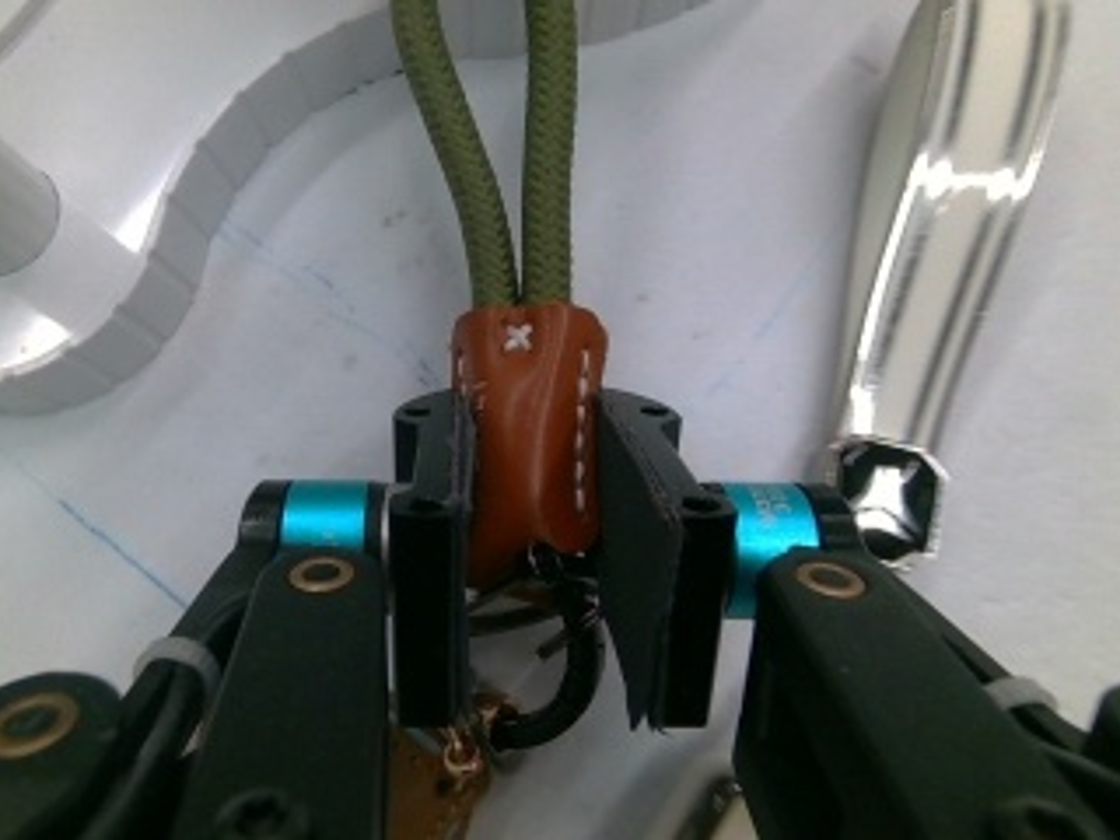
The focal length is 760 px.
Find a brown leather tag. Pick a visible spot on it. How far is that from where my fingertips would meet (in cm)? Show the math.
Where the fingertips would meet: pixel (520, 469), depth ≈ 11.4 cm
Brown leather tag: pixel (523, 348), depth ≈ 9.3 cm
Forward = object depth − fingertip depth = 9.3 − 11.4 = -2.1 cm
Right of the fingertips ≈ -0.1 cm
Down from the fingertips ≈ -1.6 cm
Total distance = √(forward² + right² + down²) = √((-2.1)² + (-0.1)² + (-1.6)²) = 2.6 cm
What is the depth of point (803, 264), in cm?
12.4
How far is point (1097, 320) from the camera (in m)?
0.12
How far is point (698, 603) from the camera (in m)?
0.07
